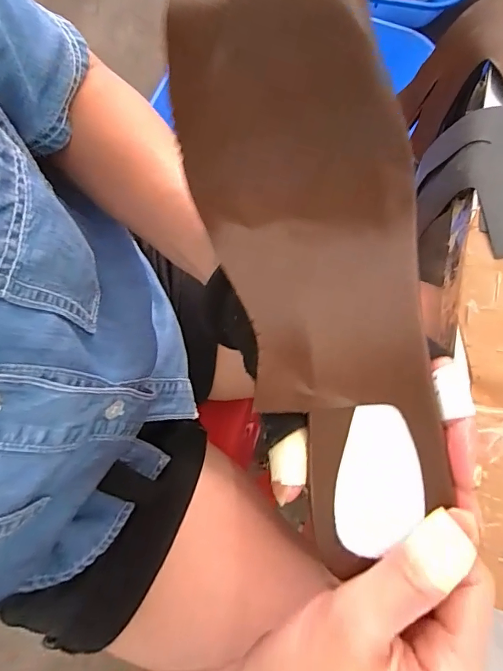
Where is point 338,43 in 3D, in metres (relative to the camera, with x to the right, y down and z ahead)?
(0.034, -0.115, 0.146)

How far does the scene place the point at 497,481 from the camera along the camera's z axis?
0.851 ft

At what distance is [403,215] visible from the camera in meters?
0.175

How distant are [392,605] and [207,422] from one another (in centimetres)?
34.7

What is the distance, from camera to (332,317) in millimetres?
185

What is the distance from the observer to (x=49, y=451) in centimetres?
23.0

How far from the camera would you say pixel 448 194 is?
309mm

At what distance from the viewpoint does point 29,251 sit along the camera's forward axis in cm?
19.5

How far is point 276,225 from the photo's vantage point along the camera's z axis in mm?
188

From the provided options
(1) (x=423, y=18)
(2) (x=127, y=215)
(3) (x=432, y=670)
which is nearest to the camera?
(3) (x=432, y=670)

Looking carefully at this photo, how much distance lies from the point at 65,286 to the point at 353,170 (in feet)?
0.486

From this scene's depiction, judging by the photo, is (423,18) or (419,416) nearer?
(419,416)

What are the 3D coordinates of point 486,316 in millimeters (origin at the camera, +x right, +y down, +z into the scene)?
(160, -15, 269)

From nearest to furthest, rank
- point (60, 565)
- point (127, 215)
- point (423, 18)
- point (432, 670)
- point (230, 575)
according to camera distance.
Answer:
point (432, 670) → point (127, 215) → point (60, 565) → point (230, 575) → point (423, 18)

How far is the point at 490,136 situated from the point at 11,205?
30.6 centimetres

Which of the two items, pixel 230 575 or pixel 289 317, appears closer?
pixel 289 317

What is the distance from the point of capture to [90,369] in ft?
0.819

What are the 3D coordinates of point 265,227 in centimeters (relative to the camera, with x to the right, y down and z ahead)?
(0.8, -5.0, 18.9)

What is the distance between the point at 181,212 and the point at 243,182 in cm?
7.5

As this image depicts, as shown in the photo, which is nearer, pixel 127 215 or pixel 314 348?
pixel 314 348

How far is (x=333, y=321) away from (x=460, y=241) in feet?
0.542

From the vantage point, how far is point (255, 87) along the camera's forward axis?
0.163 metres

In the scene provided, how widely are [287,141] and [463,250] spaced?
0.172 meters
